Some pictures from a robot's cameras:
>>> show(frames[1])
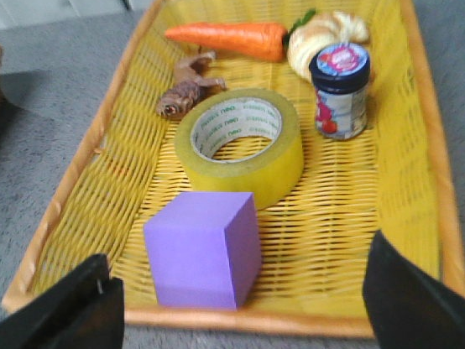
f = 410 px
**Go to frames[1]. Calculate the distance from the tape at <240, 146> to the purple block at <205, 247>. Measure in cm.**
Around 17.8 centimetres.

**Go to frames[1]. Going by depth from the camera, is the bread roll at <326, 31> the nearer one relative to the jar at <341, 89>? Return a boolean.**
False

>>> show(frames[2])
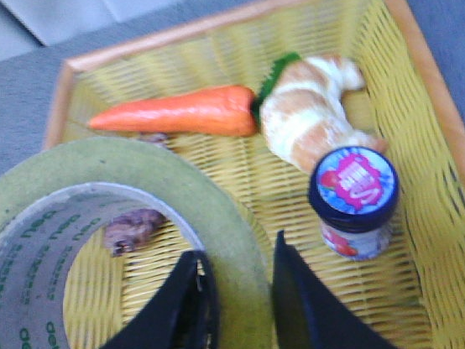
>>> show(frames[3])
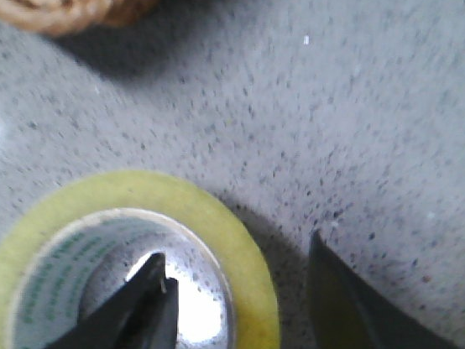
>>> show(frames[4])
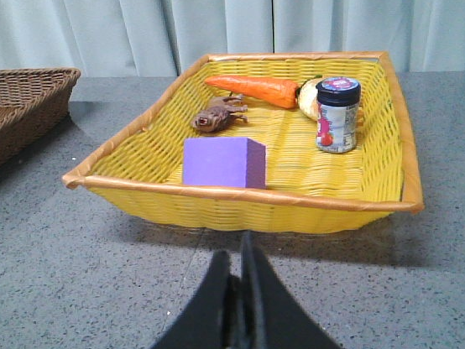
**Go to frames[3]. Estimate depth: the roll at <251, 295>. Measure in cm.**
Around 14.3 centimetres.

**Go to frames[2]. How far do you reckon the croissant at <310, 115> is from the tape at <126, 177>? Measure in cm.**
It comes to 19.0 centimetres.

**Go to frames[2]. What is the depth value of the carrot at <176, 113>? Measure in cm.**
It's roughly 32.6 centimetres from the lens.

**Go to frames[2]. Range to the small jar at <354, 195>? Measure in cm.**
Approximately 21.8 centimetres.

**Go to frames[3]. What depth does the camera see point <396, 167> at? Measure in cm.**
Somewhere near 19.5 centimetres.

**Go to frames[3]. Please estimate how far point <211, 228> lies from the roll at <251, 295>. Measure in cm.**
approx 2.7 centimetres

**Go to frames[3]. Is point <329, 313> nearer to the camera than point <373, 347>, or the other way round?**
Point <373, 347>, by the look of it.

